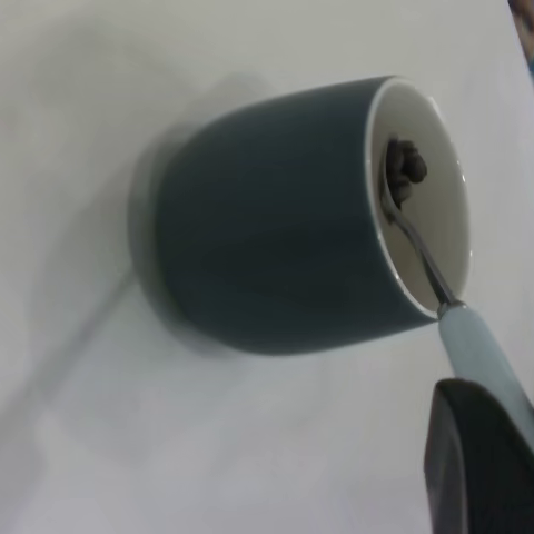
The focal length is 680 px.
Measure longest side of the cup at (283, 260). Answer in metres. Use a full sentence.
The longest visible dimension of the cup at (283, 260) is 0.128 m.
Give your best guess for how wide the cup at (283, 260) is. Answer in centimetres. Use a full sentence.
For the cup at (283, 260), the width is 8.9 cm.
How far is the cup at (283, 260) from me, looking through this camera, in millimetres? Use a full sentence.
The cup at (283, 260) sits 219 mm from the camera.
